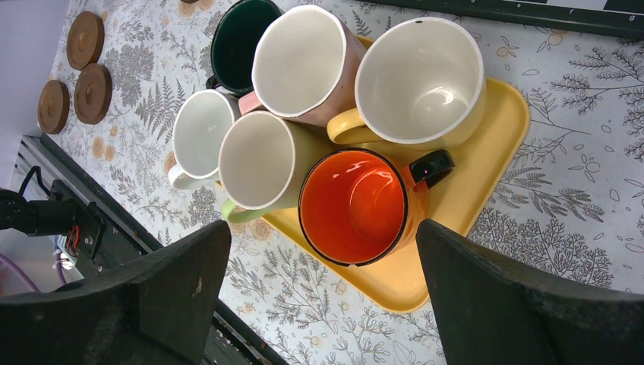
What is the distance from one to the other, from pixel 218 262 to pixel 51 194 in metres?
0.707

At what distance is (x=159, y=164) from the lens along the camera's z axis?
494mm

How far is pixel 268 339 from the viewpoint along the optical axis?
38.2cm

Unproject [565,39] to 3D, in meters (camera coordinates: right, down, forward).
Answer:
(0.189, -0.115, 0.255)

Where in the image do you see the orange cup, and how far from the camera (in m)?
(352,205), 0.314 m

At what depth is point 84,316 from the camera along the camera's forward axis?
0.199 feet

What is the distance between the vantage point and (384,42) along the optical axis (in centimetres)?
22.0

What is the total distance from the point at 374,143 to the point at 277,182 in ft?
0.294

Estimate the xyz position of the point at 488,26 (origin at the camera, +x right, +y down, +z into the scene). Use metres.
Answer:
(0.142, -0.139, 0.282)

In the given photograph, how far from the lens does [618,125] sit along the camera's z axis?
0.237 meters

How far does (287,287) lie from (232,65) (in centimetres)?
24.3

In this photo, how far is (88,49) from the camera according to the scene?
59.6 cm

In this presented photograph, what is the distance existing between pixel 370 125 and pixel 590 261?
194 mm

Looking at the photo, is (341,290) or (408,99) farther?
(341,290)

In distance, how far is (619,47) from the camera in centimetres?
23.9

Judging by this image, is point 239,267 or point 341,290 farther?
point 239,267

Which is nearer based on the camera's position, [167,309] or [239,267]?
[167,309]

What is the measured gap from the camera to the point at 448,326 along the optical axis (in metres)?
0.113
